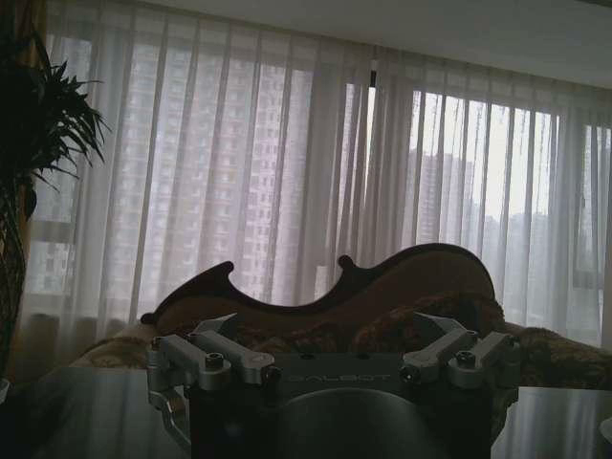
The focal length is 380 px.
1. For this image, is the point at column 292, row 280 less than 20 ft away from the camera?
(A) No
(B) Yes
B
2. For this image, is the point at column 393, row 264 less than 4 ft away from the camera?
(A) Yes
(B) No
B
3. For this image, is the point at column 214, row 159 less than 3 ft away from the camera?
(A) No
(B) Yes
A
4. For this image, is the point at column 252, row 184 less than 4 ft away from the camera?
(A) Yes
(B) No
B
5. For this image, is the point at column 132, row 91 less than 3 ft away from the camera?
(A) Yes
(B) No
B
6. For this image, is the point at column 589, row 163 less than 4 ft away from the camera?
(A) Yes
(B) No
B
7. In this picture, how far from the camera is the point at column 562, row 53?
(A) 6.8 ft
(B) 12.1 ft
A
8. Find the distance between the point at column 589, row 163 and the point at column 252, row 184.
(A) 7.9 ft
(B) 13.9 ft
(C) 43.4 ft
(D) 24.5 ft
A
